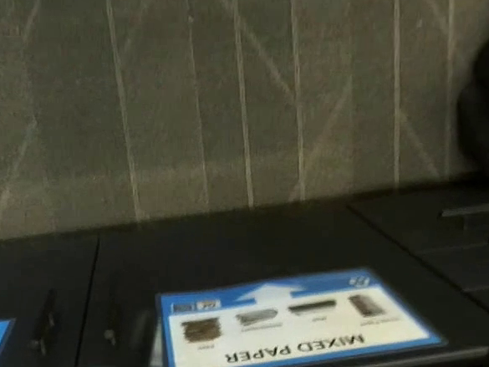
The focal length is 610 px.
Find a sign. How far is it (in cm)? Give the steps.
Location: (306, 319)
Edges: (164, 339), (405, 307)
Size in the image = sqrt((405 - 164)**2 + (339 - 307)**2) = 243 px
Real size ~ 28.0 cm
Depth = focal length * real size / size in the image = 610 * 28.0 / 243 = 70.3 cm
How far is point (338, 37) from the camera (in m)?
1.153
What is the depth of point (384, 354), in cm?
61.5
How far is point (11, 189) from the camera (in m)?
1.172
